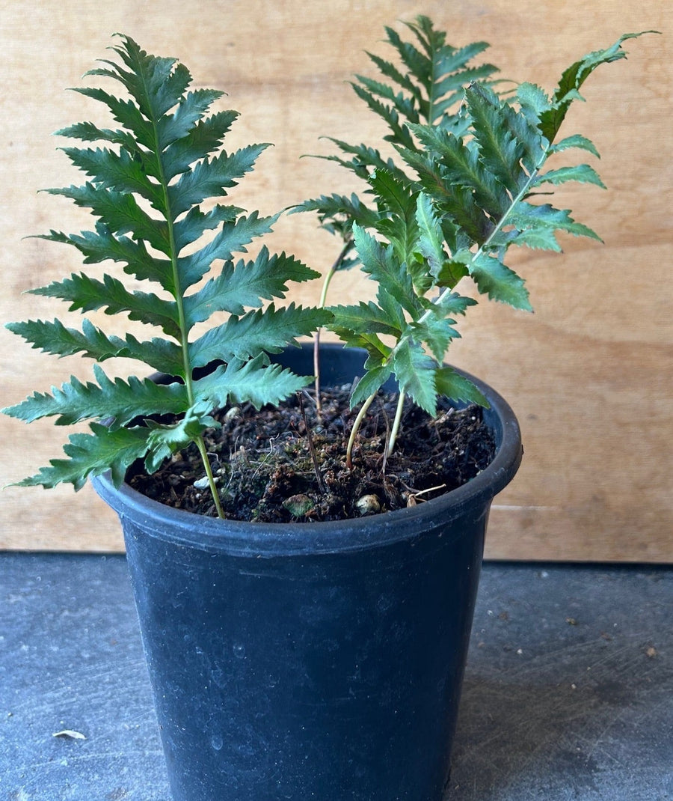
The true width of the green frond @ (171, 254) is 98mm.
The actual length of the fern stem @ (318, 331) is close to 75mm.
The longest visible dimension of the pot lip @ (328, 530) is 134mm.
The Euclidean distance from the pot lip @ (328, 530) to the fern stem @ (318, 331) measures 121mm.
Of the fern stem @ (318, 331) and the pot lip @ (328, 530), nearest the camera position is the pot lip.
